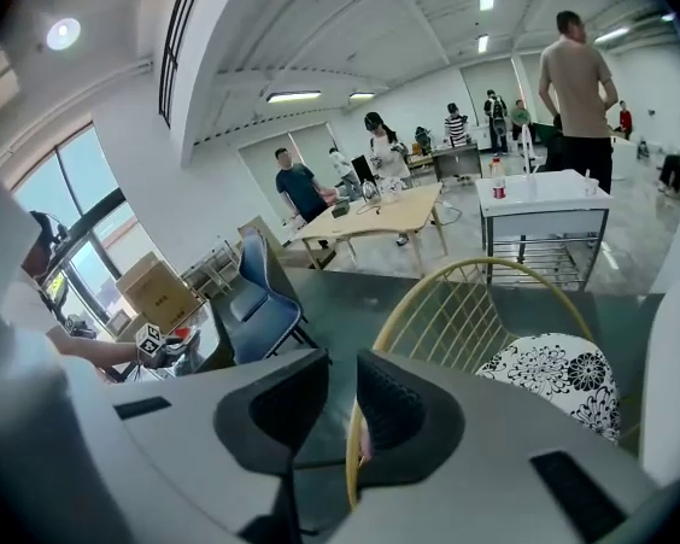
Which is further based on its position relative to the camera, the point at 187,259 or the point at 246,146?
the point at 246,146

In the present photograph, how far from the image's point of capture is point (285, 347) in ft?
4.435

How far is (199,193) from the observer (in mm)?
2846

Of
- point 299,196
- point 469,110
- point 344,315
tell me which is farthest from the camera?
point 469,110

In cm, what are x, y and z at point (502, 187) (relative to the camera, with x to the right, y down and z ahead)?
(76.3, -38.5, 63.1)

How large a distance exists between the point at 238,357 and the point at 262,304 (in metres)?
0.406

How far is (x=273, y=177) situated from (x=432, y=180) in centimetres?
369.2

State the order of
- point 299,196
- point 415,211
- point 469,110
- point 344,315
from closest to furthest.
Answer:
point 415,211
point 344,315
point 299,196
point 469,110

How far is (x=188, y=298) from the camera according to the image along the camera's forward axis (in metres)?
1.888

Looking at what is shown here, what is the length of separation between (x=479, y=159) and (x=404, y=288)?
277.2 cm

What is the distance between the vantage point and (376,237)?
2623mm

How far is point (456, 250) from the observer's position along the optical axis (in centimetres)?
168.1

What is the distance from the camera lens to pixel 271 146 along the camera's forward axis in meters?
3.746

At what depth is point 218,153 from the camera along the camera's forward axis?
293.6cm

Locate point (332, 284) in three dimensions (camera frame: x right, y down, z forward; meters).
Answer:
(-0.073, 0.113, 1.691)

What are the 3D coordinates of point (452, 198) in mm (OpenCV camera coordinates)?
(1843, -1182, 2549)

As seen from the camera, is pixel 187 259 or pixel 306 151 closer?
pixel 187 259

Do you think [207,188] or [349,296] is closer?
[349,296]

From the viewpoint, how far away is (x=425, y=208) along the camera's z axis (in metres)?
1.088

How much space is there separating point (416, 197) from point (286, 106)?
405.7 centimetres

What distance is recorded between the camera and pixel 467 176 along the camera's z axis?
290.4 centimetres

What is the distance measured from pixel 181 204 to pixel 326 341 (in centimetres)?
364.1

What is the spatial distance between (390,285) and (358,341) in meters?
0.495
